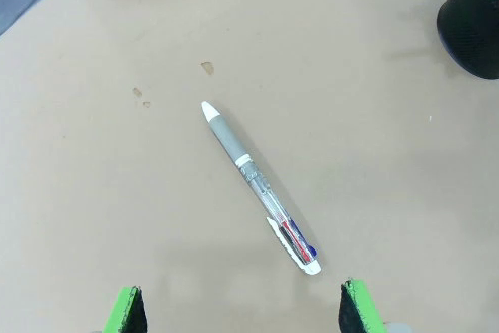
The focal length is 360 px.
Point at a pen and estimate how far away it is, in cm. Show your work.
Pixel: (261, 187)
Edge pixels: (201, 105), (316, 272)
Apparent size = sqrt((316 - 201)^2 + (272 - 105)^2) = 203 px
Real size ≈ 13.9 cm
Depth = focal length * real size / apparent size = 360 * 13.9 / 203 = 24.7 cm
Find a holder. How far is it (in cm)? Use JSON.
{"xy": [494, 15], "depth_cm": 16.5}
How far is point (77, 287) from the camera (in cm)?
25.8
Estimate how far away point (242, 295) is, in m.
0.240
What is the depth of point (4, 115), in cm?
28.5
